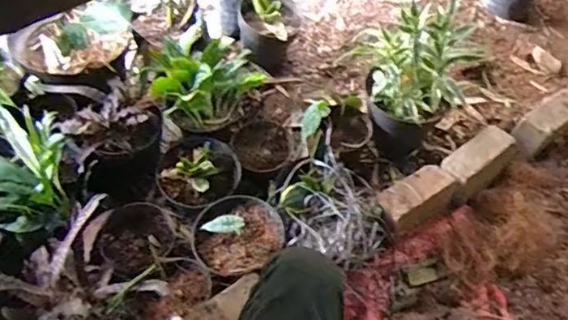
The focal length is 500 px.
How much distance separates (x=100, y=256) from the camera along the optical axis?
1.051 metres

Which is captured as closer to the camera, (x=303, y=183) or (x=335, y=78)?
(x=303, y=183)

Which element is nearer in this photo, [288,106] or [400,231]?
[400,231]

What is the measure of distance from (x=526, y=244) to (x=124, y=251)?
885mm

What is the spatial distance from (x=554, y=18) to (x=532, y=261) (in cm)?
97.6

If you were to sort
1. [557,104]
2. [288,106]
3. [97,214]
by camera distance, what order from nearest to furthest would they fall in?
[97,214] → [557,104] → [288,106]

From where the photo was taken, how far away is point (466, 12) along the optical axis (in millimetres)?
1683

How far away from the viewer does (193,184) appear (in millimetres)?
1103

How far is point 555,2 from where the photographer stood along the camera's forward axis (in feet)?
5.646

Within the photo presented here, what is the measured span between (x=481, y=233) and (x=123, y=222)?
78.8 cm

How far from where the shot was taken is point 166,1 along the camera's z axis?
53.32 inches

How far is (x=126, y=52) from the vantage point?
1216 millimetres

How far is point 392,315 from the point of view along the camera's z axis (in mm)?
1022

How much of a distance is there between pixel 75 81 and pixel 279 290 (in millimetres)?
848

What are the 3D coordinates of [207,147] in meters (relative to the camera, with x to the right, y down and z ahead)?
(-0.170, -0.027, 1.127)

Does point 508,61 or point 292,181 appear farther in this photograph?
point 508,61

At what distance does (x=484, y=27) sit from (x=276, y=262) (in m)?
1.352

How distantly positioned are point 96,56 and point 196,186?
414 mm

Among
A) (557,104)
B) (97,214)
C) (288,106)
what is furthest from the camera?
(288,106)

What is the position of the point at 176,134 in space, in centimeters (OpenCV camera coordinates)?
(-29.0, -6.9, 136.2)

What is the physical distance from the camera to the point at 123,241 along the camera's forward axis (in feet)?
3.466

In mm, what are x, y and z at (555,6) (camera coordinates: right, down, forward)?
(950, -538, 1716)

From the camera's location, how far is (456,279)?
1.077 metres
